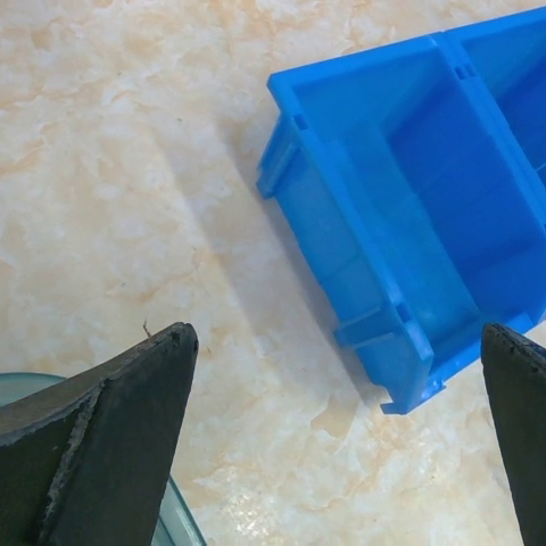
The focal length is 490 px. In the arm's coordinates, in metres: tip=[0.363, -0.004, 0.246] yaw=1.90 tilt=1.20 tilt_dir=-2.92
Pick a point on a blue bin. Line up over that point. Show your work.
Blue bin: at (440, 250)
Going straight down, the gripper lands at: (248, 394)
Offset right in the image ≈ 0.167 m
Offset up in the image ≈ 0.134 m
Image right, in the arm's axes = (cos(yaw), sin(yaw)) = (cos(1.90), sin(1.90)) = (-0.323, 0.946)
Image up, in the arm's axes = (-sin(yaw), cos(yaw)) = (-0.946, -0.323)
Move = offset right × image right + offset up × image up = 0.167 × (-0.323, 0.946) + 0.134 × (-0.946, -0.323) = (-0.181, 0.115) m
New position = tip + move = (0.363, -0.004) + (-0.181, 0.115) = (0.182, 0.111) m
Distance to move = √((-0.181)² + 0.115²) = 0.214 m
Lined up already (within 0.02 m)? 0.214 ≥ 0.02, so no
